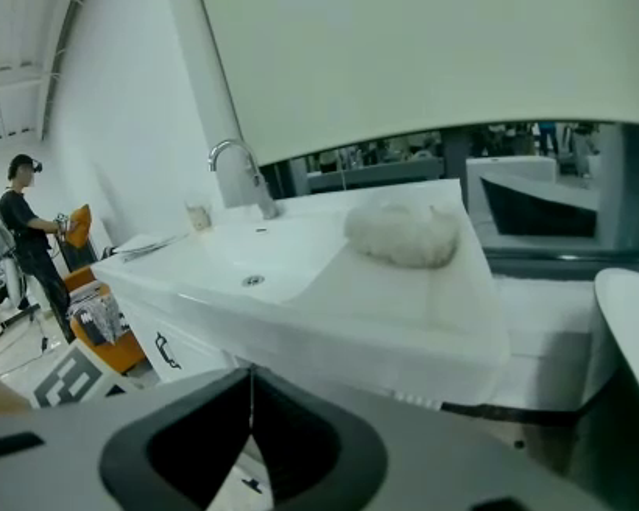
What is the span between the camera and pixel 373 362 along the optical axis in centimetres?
17.9

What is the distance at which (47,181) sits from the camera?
170.7 centimetres

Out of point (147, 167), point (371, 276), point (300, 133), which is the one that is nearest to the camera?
point (371, 276)

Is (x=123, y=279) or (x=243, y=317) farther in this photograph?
(x=123, y=279)

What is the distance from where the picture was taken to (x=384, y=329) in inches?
7.54

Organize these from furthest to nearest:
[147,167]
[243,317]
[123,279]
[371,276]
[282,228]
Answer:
[147,167] → [282,228] → [123,279] → [371,276] → [243,317]

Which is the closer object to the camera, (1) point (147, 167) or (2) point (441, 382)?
(2) point (441, 382)

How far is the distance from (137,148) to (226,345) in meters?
1.228

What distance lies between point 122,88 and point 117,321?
126.0 cm

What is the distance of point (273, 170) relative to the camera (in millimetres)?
1105

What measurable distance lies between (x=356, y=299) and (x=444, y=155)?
663mm

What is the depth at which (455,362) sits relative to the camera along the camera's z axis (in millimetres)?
150

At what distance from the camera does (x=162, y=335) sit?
51.4cm

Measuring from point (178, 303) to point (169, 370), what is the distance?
54.0 centimetres

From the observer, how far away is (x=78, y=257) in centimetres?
186.5

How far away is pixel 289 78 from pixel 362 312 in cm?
84.7

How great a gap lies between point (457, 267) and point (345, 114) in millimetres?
651

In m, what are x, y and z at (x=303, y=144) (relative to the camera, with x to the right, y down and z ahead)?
(-0.047, -0.411, 0.822)

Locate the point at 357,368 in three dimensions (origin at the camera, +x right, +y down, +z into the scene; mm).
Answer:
(34, 92, 189)

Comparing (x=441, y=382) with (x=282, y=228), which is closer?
(x=441, y=382)

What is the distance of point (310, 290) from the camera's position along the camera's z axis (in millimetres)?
306

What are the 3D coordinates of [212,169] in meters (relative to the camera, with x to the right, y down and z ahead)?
(-0.298, -0.253, 0.599)

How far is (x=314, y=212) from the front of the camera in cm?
65.1
